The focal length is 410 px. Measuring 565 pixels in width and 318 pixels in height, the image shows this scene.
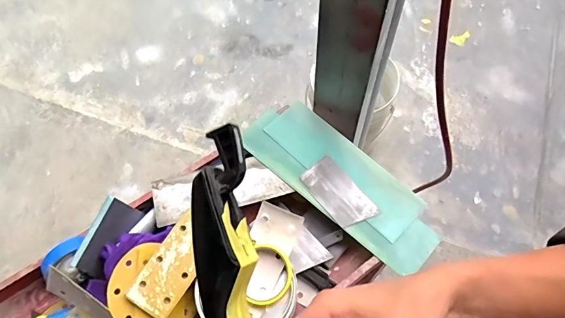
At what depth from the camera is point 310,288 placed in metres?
0.695

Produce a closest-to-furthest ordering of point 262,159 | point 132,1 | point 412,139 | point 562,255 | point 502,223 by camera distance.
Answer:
point 562,255 < point 262,159 < point 502,223 < point 412,139 < point 132,1

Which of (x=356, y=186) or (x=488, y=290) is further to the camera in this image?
(x=356, y=186)

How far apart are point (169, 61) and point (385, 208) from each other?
4.786ft

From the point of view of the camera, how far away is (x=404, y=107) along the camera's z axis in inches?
67.94

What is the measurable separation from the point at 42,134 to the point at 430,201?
5.118 feet

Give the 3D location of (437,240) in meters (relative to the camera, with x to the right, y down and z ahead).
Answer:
(0.258, 0.136, 0.676)

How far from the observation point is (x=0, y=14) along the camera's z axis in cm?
201.7

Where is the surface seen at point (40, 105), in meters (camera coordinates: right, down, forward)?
(-1.039, -0.231, 1.742)

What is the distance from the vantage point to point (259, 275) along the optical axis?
2.025 ft

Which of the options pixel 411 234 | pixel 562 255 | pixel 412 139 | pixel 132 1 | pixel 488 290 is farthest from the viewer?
pixel 132 1

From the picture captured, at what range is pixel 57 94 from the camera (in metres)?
1.776

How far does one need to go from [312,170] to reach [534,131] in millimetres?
1335

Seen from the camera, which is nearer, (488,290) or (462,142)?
(488,290)

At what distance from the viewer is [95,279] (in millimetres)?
664

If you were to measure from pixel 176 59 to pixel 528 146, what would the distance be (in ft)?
5.080

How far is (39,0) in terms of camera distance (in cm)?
206.6

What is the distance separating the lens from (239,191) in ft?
2.352

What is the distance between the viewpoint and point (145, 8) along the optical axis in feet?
6.760

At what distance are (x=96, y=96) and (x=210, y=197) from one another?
5.790ft

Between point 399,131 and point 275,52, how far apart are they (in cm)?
67.1

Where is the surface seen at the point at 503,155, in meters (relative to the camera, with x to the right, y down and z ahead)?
(0.877, -0.014, 1.609)

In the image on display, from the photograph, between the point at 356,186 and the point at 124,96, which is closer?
the point at 356,186
